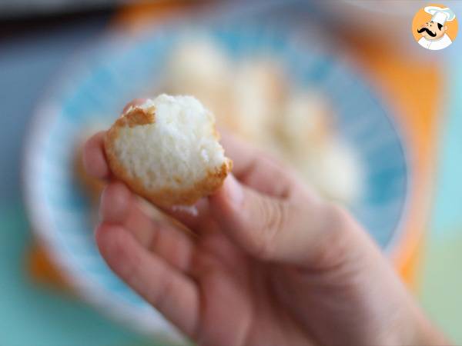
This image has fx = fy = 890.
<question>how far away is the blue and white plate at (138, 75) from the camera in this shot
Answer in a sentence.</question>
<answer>From the viewpoint of this photo, the blue and white plate at (138, 75) is 55.1 centimeters away.</answer>
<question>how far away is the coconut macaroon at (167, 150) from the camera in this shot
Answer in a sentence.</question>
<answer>From the viewpoint of this photo, the coconut macaroon at (167, 150) is 30.2 centimeters away.</answer>
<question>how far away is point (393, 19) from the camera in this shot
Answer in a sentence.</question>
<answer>From the viewpoint of this photo, point (393, 19) is 55.8 centimeters away.</answer>
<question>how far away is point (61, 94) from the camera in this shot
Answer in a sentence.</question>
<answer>From the viewpoint of this photo, point (61, 94) is 52.5 centimeters away.</answer>
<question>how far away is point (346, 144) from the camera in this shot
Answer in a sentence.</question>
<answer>From the viewpoint of this photo, point (346, 144) is 54.5 centimeters away.</answer>
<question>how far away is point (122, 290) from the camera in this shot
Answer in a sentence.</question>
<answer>From the viewpoint of this photo, point (122, 290) is 46.2 centimeters away.</answer>
